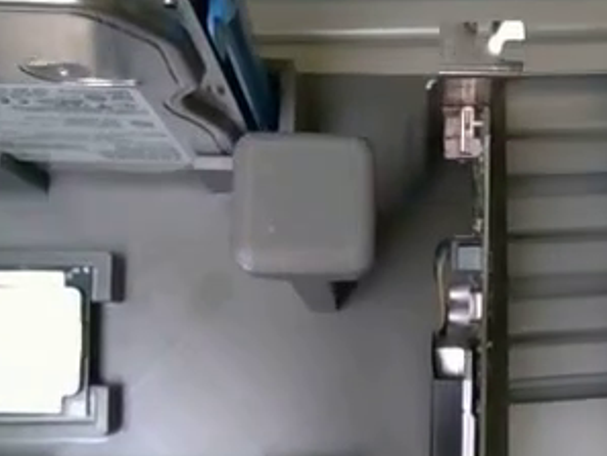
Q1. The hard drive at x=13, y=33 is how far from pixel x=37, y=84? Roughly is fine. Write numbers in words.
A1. three centimetres

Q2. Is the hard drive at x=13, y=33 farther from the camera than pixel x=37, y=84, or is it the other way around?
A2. pixel x=37, y=84

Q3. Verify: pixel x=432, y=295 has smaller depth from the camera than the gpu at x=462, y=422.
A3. nope

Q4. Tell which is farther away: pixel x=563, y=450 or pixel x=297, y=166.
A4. pixel x=563, y=450

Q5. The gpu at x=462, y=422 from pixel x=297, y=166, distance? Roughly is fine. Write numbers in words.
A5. nine centimetres

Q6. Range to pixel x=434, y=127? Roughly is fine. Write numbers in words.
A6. thirty centimetres

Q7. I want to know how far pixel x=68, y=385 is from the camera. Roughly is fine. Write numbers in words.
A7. twenty-nine centimetres

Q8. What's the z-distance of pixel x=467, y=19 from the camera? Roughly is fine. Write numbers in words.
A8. thirty-two centimetres

